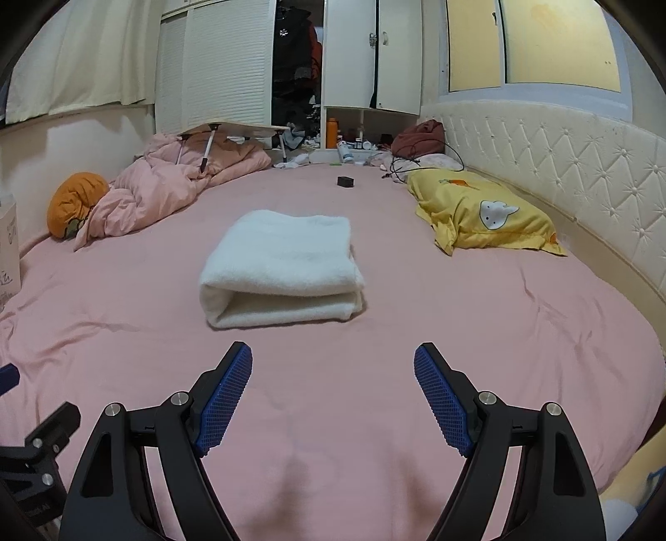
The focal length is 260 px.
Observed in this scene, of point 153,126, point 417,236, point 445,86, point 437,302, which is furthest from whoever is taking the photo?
point 153,126

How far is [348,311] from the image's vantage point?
1.082 feet

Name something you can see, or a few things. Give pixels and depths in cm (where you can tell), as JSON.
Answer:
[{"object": "yellow pillow", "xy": [483, 217], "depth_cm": 50.4}, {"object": "small folding table", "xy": [246, 129], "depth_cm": 115.2}, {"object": "quilted white headboard", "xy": [583, 175]}, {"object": "pink bed sheet", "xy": [416, 316], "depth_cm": 34.2}, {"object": "orange cushion", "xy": [73, 204]}, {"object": "small black box", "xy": [344, 181], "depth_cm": 98.2}]

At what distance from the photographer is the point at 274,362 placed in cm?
27.3

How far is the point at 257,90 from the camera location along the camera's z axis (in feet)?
4.218

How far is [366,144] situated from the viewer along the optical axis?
160.7cm

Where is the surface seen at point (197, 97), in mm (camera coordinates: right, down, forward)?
(-917, -1245, 1241)

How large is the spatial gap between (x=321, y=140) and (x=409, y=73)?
30.64 inches

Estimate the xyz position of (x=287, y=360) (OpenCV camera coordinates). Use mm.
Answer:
(-50, 91, 277)

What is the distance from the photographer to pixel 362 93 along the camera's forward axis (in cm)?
131.5

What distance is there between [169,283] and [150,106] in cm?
184.7

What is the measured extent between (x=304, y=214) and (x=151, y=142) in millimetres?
1135

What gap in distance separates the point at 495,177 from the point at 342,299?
0.914m

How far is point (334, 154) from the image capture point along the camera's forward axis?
1543mm

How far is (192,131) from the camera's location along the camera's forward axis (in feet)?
3.249

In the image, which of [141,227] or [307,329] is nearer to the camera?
[307,329]

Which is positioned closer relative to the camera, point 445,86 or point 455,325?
point 455,325

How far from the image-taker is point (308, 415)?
21.8cm
